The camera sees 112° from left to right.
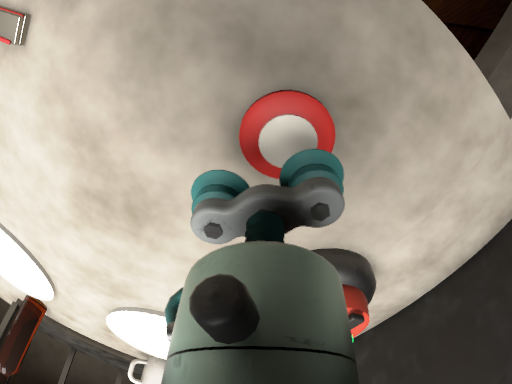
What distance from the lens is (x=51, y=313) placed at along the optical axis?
1.451ft

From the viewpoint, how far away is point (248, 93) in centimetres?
16.7

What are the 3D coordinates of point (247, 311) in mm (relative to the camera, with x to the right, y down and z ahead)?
(-2, 22, 45)

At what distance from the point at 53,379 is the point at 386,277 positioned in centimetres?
154.6

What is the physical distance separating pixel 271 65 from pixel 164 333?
0.400 m

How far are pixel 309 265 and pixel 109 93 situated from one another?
7.27 inches

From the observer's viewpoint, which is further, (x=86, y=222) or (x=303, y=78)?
(x=86, y=222)

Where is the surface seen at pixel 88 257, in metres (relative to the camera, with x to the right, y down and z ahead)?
(-0.216, 0.084, 0.284)

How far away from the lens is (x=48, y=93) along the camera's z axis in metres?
0.163

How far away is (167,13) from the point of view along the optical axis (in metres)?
0.135

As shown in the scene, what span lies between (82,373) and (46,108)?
1.458 metres

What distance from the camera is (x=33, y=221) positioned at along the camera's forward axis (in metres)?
0.255

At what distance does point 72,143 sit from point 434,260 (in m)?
0.406

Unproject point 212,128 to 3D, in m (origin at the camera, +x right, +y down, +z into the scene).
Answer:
(-0.031, -0.045, 0.182)

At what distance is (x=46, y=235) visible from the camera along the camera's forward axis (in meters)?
0.268

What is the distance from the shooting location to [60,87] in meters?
0.161

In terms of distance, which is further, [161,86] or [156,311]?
[156,311]

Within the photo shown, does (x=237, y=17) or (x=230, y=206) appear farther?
(x=237, y=17)

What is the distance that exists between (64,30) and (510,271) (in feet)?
1.641

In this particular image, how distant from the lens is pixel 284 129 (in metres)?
0.168

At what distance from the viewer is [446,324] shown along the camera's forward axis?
0.818 ft

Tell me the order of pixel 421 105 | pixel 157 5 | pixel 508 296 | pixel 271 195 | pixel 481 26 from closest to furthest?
pixel 271 195 → pixel 157 5 → pixel 421 105 → pixel 508 296 → pixel 481 26

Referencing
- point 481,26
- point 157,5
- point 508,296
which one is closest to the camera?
point 157,5
